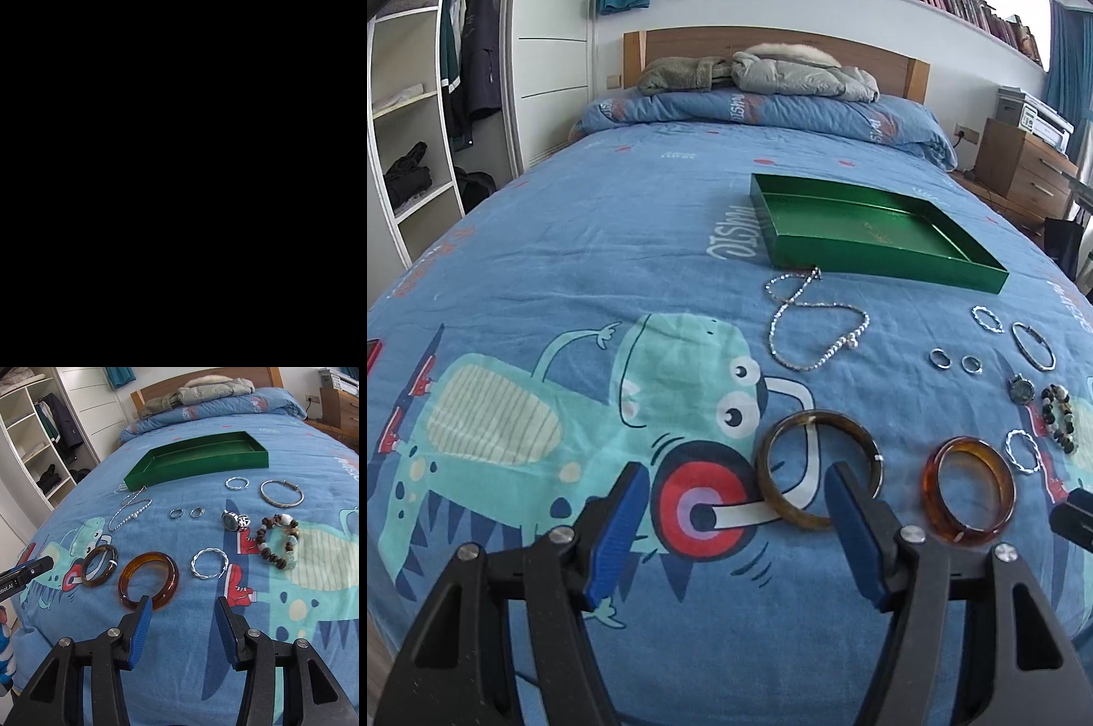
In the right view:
Prompt: Work out how far pixel 550,145 is from the camera's viewpoint. (Unit: centimeters) Answer in a sentence.
Response: Its depth is about 121.2 centimetres.

Prompt: How much distance separates the camera from pixel 646,537, in centimeters? Tell me briefly.
Response: Somewhere near 16.0 centimetres.

Prompt: Distance of pixel 530,214 from the lens, in centimeters? Tell me briefly.
Response: Approximately 44.2 centimetres.

Prompt: How far is pixel 646,537 located from pixel 530,214, in centimeters? Answer in a sentence.
Response: That's roughly 51.3 centimetres.

Prompt: What distance separates pixel 895,493 from the camera, in centimeters? Answer in a sentence.
Response: Its depth is about 17.6 centimetres.

Prompt: distance from pixel 895,493 to pixel 473,434, in centimeters? Tell me briefly.
Response: Approximately 28.6 centimetres.

Prompt: Depth to pixel 705,353, please. (Unit: centimeters) Tell me briefly.
Response: Roughly 24.1 centimetres from the viewpoint.

